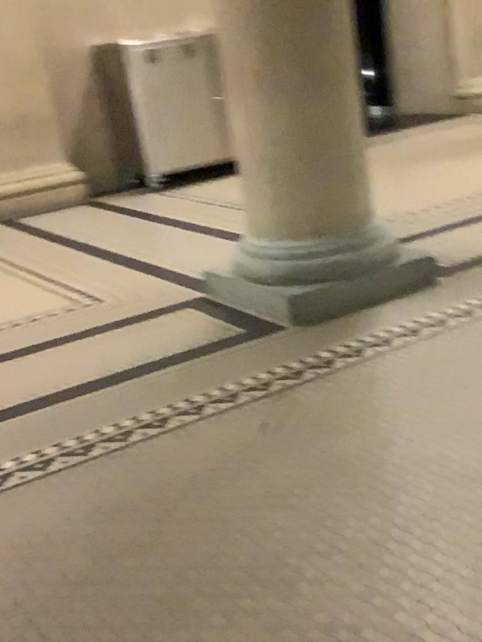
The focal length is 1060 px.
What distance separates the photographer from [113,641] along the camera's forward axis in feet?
7.12

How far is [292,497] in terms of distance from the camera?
2645mm

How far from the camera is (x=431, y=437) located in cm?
282

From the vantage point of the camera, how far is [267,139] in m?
4.08

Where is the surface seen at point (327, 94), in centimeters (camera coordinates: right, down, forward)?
(33, -88, 409)

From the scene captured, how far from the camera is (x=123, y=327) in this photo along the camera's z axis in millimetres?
4245

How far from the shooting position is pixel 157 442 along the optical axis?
3.13 metres

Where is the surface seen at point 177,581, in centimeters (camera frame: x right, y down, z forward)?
(-14, 58, 236)

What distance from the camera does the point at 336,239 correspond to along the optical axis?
13.9 feet

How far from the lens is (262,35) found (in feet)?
12.9

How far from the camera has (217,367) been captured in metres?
3.64

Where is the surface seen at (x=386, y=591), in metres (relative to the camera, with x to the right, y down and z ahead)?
(0.30, 0.56, 2.17)
